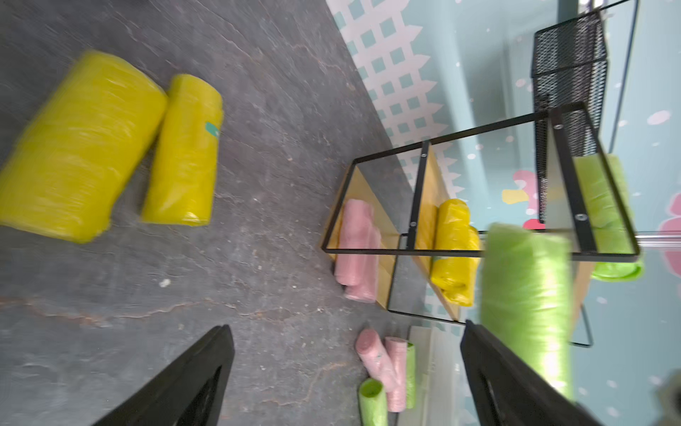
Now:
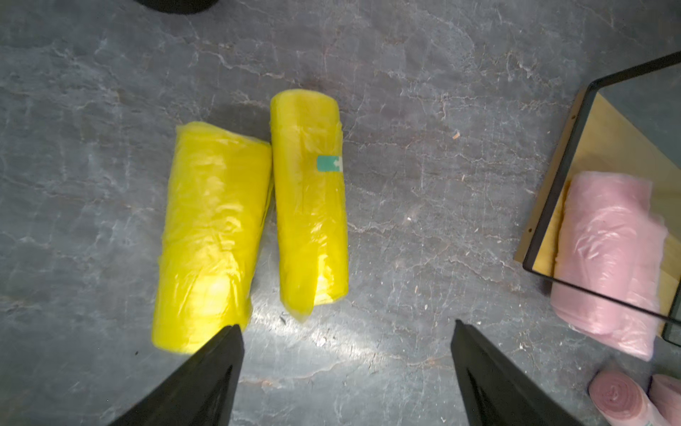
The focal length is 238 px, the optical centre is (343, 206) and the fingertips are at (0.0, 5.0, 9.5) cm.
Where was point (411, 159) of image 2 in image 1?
[261, 161]
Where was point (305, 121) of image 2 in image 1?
[200, 96]
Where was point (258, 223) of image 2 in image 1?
[142, 147]
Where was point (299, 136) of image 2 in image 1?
[195, 103]
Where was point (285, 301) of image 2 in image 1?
[153, 215]
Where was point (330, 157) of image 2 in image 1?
[213, 126]
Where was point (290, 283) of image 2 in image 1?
[161, 201]
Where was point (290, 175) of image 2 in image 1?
[182, 123]
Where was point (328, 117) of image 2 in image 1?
[216, 103]
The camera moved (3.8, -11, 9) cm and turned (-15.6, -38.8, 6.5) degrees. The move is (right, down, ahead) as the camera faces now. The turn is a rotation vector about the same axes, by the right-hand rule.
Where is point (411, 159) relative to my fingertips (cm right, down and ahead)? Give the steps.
Match in image 1: (261, 161)
Lens distortion: small
Without the rotation = (261, 161) rotated by (15.6, 38.8, -6.5) degrees = (420, 87)
Shift in y = 87 - 159 = -72 px
Pixels from centre = 87 - 206 = -119 px
Depth = (focal length * move down - pixels from centre * move ahead) / shift = (238 * (-11) - (-119) * 9) / (-72) = (-2618 - (-1071)) / (-72) = -1547 / (-72) = 21.5 cm
Right of the camera ≈ 6.2 cm
Down from the camera ≈ -4.0 cm
Offset = (right, down, depth) - fingertips = (6.2, -4.0, 21.5) - (0.0, 5.0, 9.5) = (6.2, -9.0, 12.0) cm
Between the fingers? no
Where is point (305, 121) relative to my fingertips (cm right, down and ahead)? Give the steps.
Match in image 1: (200, 96)
Lens distortion: small, but non-square pixels can throw off triangulation
Depth ≈ 15.5 cm
Right of the camera ≈ -2.5 cm
Down from the camera ≈ -5.2 cm
Offset = (right, down, depth) - fingertips = (-2.5, -5.2, 15.5) - (0.0, 5.0, 9.5) = (-2.5, -10.2, 6.0) cm
Between the fingers? no
